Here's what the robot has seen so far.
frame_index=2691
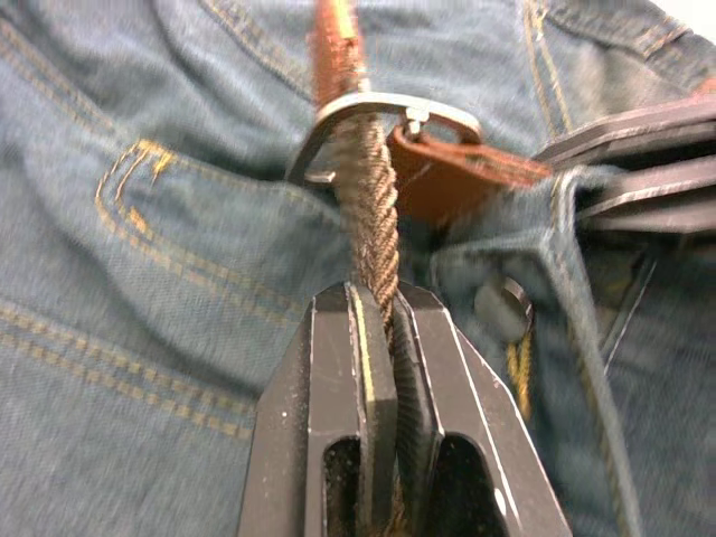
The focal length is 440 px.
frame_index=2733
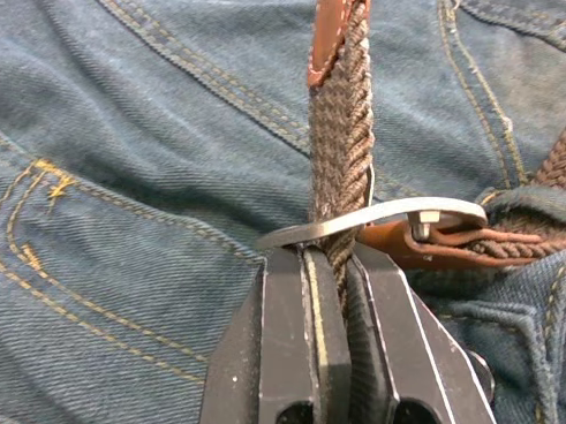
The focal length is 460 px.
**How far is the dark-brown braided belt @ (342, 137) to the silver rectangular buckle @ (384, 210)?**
Estimated: 1.6 cm.

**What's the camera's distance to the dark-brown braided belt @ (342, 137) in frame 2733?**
I'd estimate 8.5 cm.

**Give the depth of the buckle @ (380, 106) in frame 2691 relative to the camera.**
Somewhere near 9.2 cm.

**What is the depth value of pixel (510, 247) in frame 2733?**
Its depth is about 10.8 cm.

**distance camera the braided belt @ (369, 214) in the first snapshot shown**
Close to 8.8 cm.

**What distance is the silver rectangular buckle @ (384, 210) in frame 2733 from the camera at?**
It's about 8.1 cm away.

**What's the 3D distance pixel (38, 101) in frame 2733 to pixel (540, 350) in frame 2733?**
About 16.4 cm, straight-line.

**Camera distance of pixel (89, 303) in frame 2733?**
Roughly 12.4 cm.

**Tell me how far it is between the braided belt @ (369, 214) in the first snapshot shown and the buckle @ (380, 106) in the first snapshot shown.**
The distance is about 2.4 cm.

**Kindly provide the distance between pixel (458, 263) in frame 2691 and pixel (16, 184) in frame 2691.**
The distance is about 14.8 cm.

